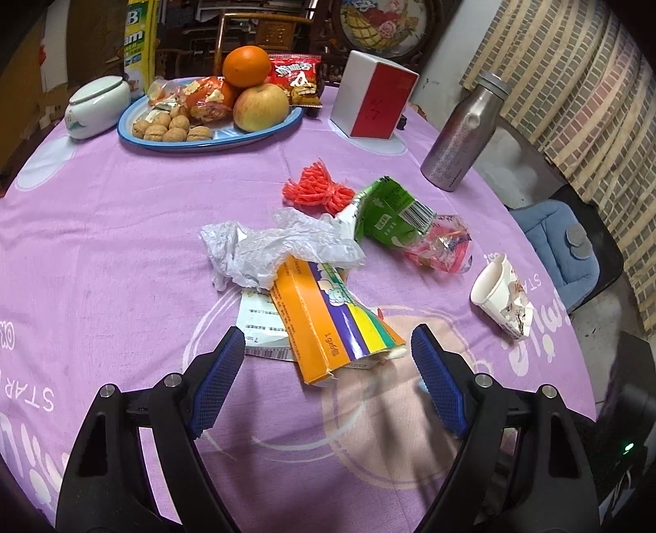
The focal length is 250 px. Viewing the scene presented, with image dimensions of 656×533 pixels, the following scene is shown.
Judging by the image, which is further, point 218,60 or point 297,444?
point 218,60

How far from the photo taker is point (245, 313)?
16.2cm

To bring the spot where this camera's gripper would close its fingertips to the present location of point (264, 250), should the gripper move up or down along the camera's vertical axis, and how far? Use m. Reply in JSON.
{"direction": "up", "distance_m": 0.043}

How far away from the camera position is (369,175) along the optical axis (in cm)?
32.9

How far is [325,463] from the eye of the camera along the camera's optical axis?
0.130m

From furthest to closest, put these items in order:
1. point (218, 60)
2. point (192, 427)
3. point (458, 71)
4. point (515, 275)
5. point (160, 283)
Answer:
1. point (458, 71)
2. point (218, 60)
3. point (515, 275)
4. point (160, 283)
5. point (192, 427)

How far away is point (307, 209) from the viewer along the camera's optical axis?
0.256 meters

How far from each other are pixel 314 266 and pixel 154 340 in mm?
130

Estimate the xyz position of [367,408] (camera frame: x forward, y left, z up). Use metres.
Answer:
(0.160, -0.029, -0.106)

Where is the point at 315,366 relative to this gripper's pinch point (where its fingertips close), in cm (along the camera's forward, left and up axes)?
(0.5, 0.7, -2.4)

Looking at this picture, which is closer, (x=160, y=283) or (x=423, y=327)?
(x=423, y=327)

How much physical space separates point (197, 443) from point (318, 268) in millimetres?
146

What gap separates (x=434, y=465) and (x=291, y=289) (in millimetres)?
182

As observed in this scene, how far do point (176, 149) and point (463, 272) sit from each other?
14.86 inches

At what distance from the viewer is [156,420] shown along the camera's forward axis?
51 millimetres

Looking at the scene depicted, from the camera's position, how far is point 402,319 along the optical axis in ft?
0.693

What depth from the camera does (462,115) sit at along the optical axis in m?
0.282

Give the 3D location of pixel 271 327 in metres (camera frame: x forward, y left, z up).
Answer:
(0.158, 0.037, -0.042)

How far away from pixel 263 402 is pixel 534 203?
4.128 ft

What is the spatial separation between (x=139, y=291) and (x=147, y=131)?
0.759 ft

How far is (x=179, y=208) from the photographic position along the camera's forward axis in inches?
8.45

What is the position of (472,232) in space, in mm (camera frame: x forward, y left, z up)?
(325, -209, 44)

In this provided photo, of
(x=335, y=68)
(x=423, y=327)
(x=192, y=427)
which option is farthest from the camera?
(x=335, y=68)

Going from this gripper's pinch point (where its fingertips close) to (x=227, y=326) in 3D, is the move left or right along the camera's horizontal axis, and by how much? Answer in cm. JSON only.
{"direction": "left", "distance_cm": 7.3}

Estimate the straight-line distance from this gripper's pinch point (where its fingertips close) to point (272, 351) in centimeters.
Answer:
5.1

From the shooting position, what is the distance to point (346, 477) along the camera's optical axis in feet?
0.414

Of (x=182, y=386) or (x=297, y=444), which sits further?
(x=297, y=444)
